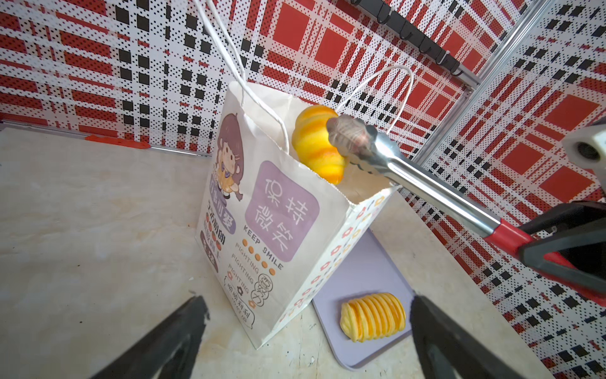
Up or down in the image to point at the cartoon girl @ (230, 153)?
up
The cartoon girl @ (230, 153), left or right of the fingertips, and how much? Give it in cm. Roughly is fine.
left by 8 cm
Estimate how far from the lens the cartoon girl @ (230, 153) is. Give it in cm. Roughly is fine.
24 cm
